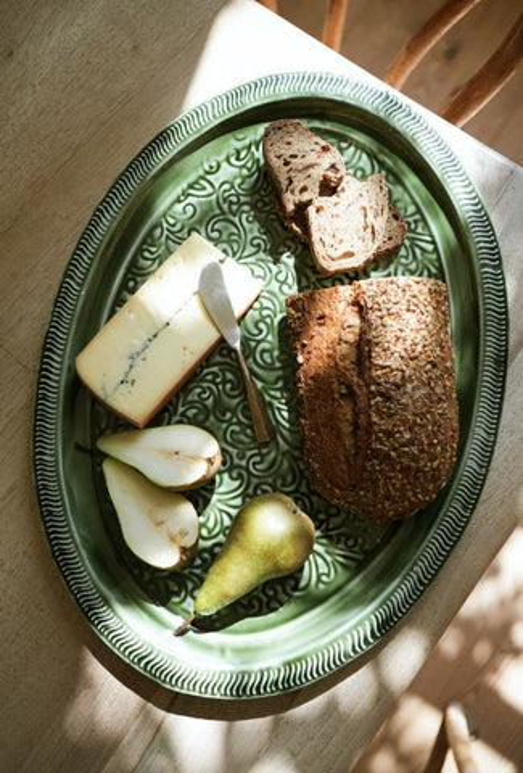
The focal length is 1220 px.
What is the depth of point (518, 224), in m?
0.861
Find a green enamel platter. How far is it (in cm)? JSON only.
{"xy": [213, 396], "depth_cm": 86.8}
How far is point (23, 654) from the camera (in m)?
0.848
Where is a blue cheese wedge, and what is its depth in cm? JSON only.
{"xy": [160, 334], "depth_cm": 85.9}
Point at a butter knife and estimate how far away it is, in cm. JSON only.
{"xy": [234, 340], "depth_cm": 85.8}
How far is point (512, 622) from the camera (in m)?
0.847
